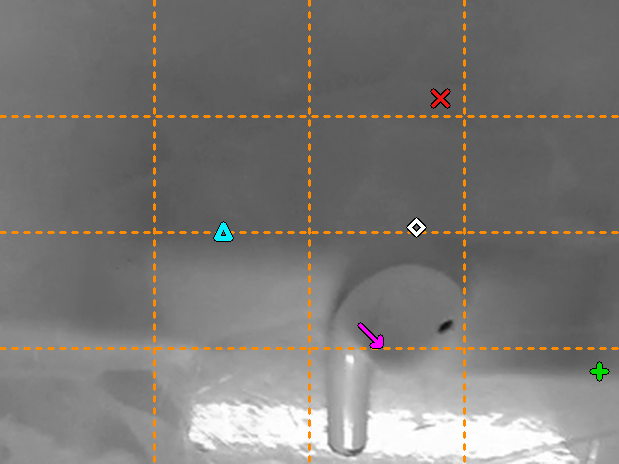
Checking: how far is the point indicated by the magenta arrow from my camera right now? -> 11.2 centimeters
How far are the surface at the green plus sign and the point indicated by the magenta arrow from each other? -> 3.3 centimeters
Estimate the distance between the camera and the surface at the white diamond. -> 10.6 centimeters
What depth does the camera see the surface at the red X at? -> 10.1 centimeters
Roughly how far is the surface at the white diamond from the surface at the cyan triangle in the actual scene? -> 2.8 centimeters
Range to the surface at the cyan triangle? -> 10.9 centimeters
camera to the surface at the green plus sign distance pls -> 11.0 centimeters
